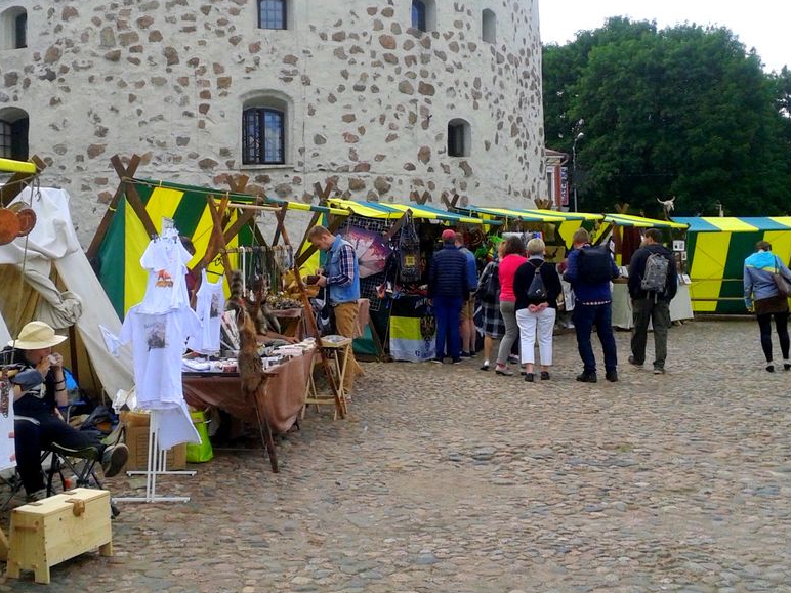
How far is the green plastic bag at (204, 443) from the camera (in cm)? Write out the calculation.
Opposite edges: (199, 410), (199, 463)
Actual size ~ 39.2 cm
Apparent size = 463 - 410 = 53 px
Focal length ~ 1010 px
Depth = focal length * actual size / apparent size = 1010 * 39.2 / 53 = 747.0 cm
